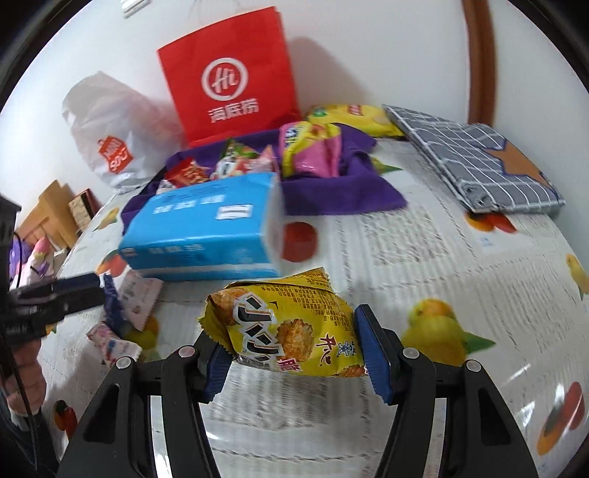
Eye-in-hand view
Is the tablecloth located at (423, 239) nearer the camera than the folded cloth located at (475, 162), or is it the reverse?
the tablecloth
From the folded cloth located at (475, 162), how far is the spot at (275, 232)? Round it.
~31 centimetres
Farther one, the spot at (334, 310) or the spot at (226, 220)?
the spot at (226, 220)
